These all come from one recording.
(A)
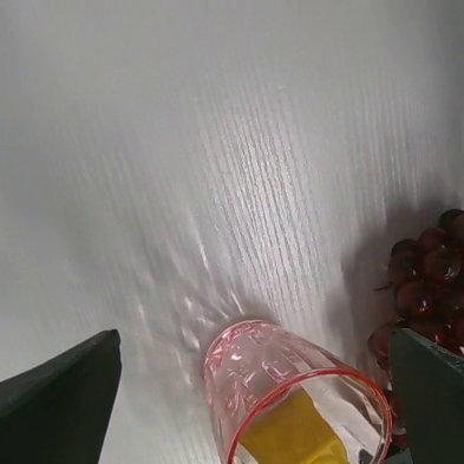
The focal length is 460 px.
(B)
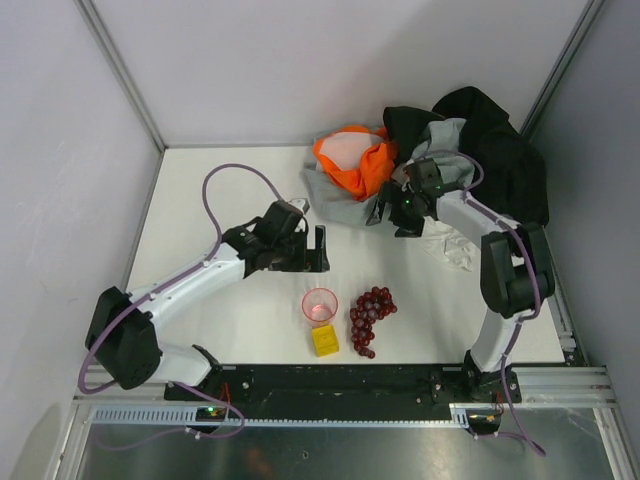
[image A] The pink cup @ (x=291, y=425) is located fifteen centimetres from the end effector's fingertips.
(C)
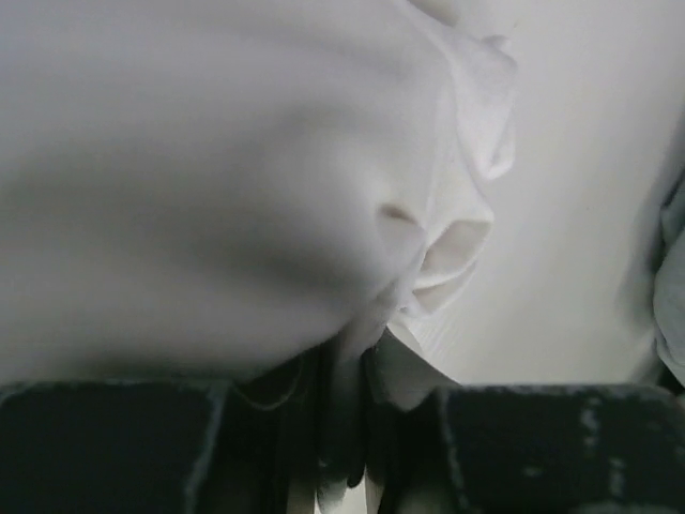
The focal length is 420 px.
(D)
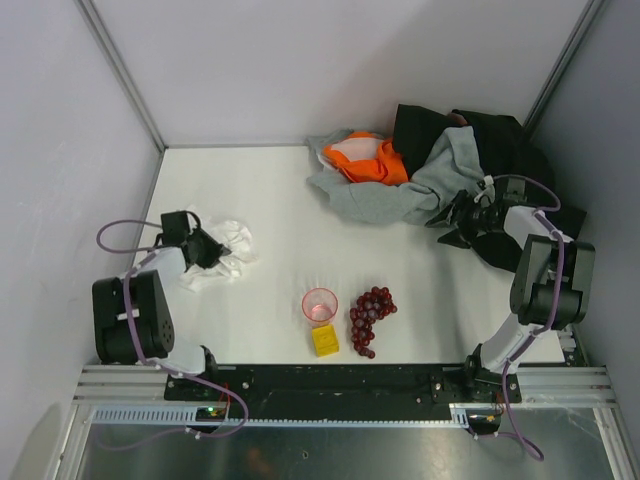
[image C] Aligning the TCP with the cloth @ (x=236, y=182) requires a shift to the left.
